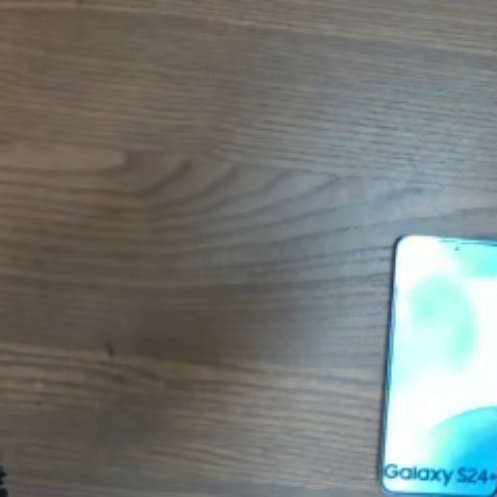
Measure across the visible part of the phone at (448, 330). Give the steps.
Real span: about 15.9 cm
Endpoints: (438, 496), (455, 238)
Span in the image = sqrt((455 - 438)^2 + (496 - 238)^2) = 259 px
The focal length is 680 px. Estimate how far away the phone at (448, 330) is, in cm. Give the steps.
Distance from the camera = focal length * real span / span in the image = 680 * 15.9 / 259 = 41.7 cm
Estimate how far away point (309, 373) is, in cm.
41.6
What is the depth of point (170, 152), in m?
0.418
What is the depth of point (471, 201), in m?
0.435
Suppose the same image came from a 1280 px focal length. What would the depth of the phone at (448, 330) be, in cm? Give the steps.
Distance from the camera = focal length * real span / span in the image = 1280 * 15.9 / 259 = 78.6 cm
